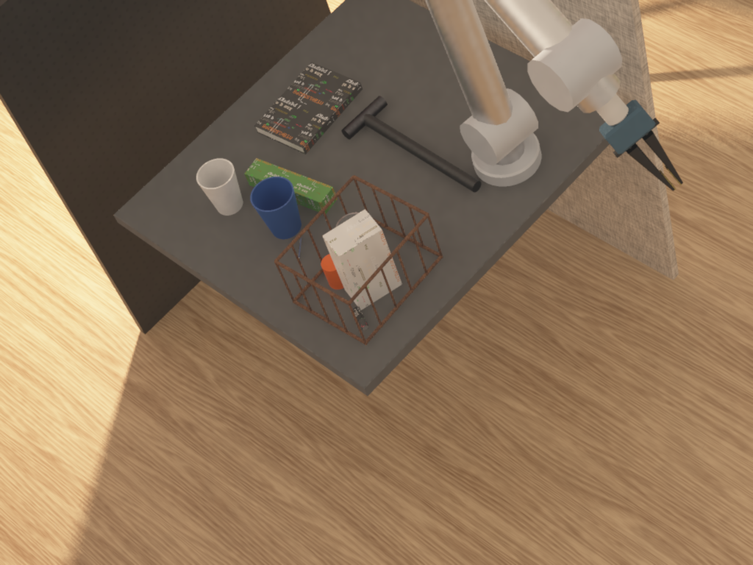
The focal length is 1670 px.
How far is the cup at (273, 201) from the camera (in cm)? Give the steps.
Physical size ≈ 12.2 cm
Edges: (268, 178), (282, 238)
Size in the image = sqrt((282 - 268)^2 + (238 - 178)^2) = 62 px
Depth = focal length * physical size / size in the image = 1670 * 12.2 / 62 = 328.6 cm
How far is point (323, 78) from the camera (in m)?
3.545
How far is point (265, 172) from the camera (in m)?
3.400
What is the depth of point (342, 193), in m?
3.372
